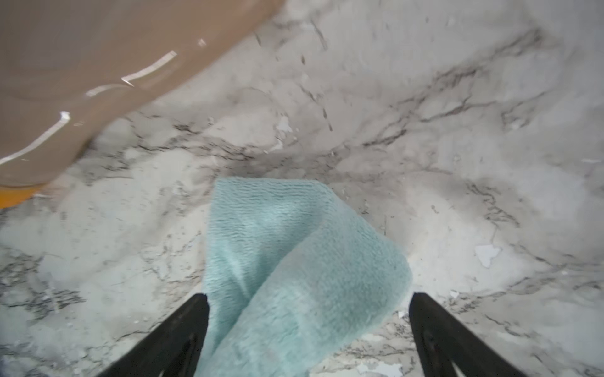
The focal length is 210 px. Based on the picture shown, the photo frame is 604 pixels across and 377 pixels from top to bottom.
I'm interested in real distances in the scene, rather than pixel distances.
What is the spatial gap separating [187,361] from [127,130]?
181 millimetres

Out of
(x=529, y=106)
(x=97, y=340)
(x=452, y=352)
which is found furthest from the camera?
(x=97, y=340)

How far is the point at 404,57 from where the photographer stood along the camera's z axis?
0.482ft

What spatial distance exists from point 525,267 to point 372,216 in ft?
0.343

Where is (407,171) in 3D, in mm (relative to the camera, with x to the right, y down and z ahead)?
(75, -11, 150)

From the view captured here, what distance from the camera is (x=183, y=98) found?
6.75 inches

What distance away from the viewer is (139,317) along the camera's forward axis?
0.185 metres

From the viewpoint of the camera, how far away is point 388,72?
0.149m

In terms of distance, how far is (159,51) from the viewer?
148 mm

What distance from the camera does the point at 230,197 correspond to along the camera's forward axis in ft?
0.529

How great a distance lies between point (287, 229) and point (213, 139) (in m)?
0.090

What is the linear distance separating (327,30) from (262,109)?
0.071 meters

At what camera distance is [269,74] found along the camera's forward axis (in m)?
0.161

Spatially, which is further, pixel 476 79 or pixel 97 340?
pixel 97 340

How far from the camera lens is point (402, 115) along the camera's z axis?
14.9 cm

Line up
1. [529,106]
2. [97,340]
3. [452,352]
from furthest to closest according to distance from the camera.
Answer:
1. [97,340]
2. [529,106]
3. [452,352]

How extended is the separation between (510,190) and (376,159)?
0.089 meters

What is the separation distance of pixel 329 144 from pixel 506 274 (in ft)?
0.481

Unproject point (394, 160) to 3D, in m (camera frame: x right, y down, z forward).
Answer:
(0.067, -0.018, 0.151)

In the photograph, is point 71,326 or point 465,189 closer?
point 465,189

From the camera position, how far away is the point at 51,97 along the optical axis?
14.7 cm

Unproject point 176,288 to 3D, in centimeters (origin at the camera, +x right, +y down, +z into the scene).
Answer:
(-10.6, 8.0, 17.9)

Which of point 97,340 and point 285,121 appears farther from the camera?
point 97,340
